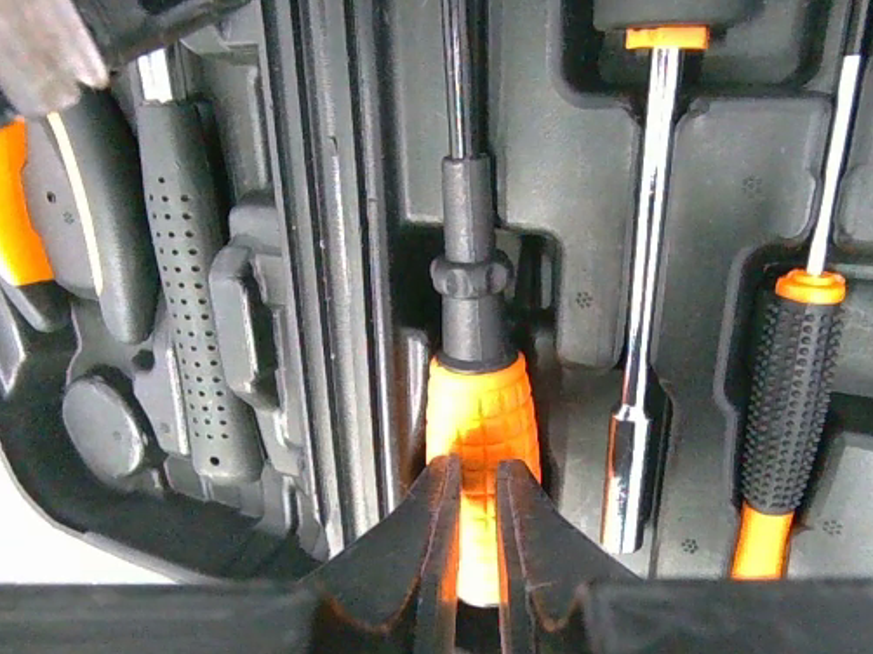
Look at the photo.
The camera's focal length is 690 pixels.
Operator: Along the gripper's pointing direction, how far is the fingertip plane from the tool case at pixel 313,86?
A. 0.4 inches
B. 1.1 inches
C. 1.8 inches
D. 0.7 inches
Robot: C.
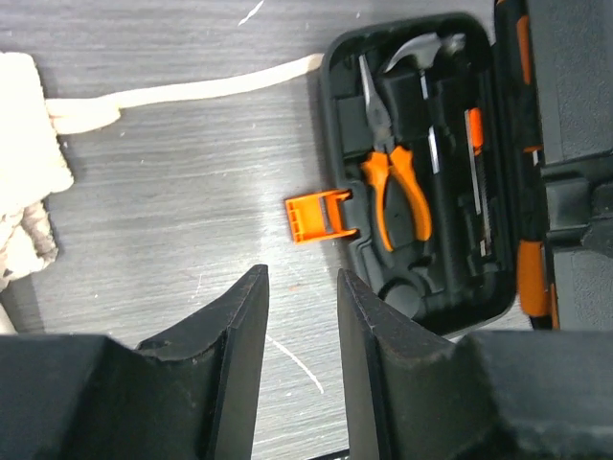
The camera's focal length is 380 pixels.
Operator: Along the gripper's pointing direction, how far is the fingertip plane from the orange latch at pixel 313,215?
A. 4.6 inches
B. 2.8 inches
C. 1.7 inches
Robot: A.
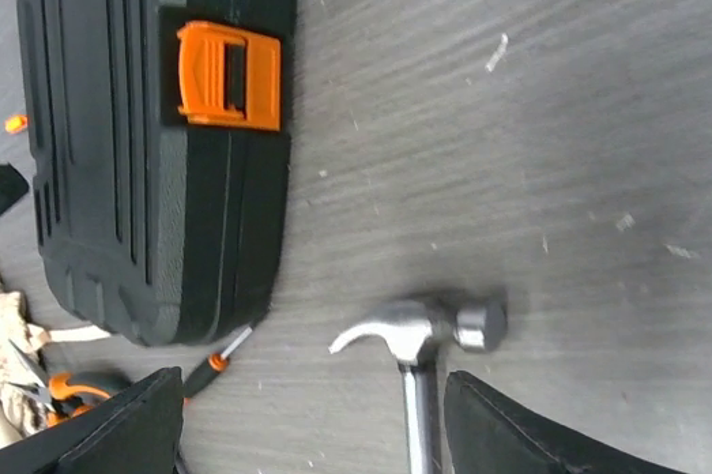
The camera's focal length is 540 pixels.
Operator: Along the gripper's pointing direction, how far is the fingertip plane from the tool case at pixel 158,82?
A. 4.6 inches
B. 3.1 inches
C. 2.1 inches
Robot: A.
